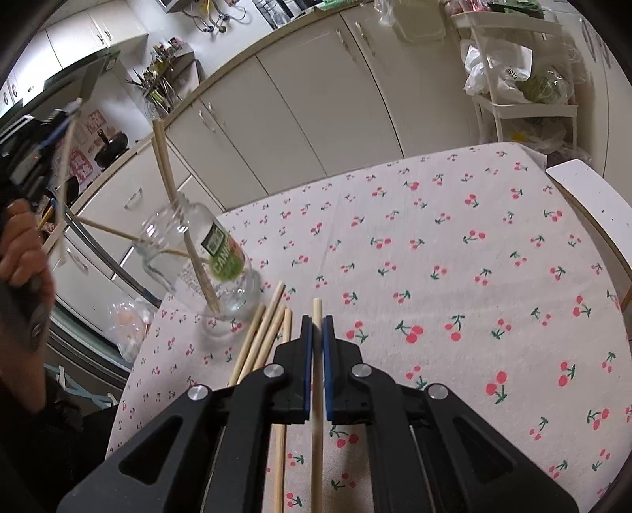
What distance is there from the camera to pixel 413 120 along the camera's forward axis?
76.9 cm

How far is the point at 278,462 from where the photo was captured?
11.7cm

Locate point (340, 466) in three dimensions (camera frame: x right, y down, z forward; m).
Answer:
(0.013, 0.117, 0.104)

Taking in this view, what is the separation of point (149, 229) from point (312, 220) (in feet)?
0.559

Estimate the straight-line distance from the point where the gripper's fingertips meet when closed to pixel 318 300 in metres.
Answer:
0.019

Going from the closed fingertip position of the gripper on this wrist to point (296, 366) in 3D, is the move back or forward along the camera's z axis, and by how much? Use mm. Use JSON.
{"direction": "back", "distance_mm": 47}

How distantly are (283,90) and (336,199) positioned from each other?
83.7 cm

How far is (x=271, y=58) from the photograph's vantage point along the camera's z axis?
0.678m

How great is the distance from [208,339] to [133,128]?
2042mm

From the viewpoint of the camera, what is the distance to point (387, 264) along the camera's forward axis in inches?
7.28

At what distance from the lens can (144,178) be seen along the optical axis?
0.979 m

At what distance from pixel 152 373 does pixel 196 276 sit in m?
0.168

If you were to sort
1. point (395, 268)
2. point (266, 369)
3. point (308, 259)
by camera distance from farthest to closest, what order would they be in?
point (308, 259)
point (395, 268)
point (266, 369)

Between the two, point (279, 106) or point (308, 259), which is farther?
point (279, 106)

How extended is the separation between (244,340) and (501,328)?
20.0 centimetres

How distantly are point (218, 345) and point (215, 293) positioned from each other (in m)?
0.054

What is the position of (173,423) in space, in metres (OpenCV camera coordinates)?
(-0.040, 0.044, 0.048)

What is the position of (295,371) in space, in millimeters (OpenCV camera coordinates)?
(-8, 38, 80)

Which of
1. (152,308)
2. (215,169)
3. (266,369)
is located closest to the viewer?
(266,369)

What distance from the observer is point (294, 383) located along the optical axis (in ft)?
0.244

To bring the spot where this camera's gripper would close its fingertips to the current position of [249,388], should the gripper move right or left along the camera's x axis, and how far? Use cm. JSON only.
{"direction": "left", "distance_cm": 2.3}

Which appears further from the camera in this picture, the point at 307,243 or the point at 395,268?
the point at 307,243

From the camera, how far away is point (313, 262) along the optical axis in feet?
0.744

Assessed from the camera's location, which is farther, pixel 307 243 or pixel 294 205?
pixel 294 205

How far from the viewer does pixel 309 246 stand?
24.4 cm

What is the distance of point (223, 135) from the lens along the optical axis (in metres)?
1.023

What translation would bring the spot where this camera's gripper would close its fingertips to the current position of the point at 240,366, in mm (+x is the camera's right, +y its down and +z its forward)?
(-66, 48, 54)
